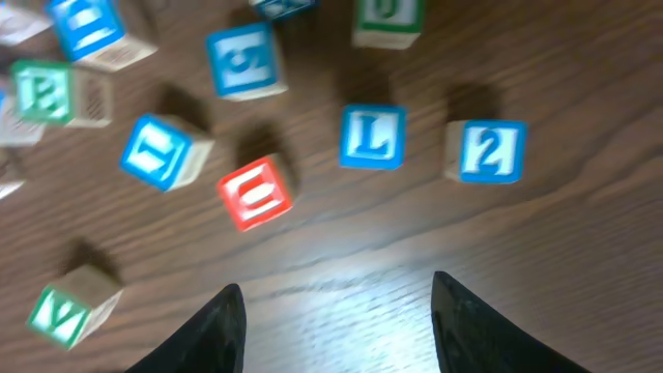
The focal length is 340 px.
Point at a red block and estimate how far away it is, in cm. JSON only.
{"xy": [254, 190], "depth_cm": 17.2}
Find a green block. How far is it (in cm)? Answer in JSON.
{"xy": [42, 78], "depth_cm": 16.9}
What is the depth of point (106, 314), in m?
0.21
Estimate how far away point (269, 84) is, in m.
0.16
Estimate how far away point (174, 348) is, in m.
0.06
